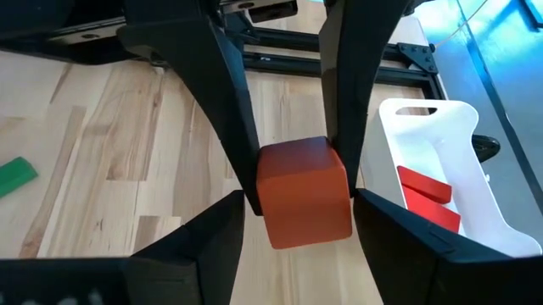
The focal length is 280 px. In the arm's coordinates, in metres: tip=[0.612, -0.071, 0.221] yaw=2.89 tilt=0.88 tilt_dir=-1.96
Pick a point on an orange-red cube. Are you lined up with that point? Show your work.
Orange-red cube: pixel (303, 192)
Where the gripper would land if lowered vertically: (303, 199)
Gap right in the picture ≈ -0.002 m
Gap up in the picture ≈ 0.000 m
Picture right, in the arm's axes = (cos(yaw), sin(yaw)) = (cos(2.89), sin(2.89)) = (-0.969, 0.249)
Picture up, in the arm's axes = (-sin(yaw), cos(yaw)) = (-0.249, -0.969)
Move = gap right * picture right + gap up * picture up = -0.002 * (-0.969, 0.249) + 0.000 * (-0.249, -0.969) = (0.002, 0.000) m
Target = tip + move = (0.612, -0.071) + (0.002, 0.000) = (0.614, -0.071) m
Length of the move = sqrt(0.002^2 + 0.000^2) = 0.002 m
Lined up (within 0.02 m)? 0.002 < 0.02, so yes
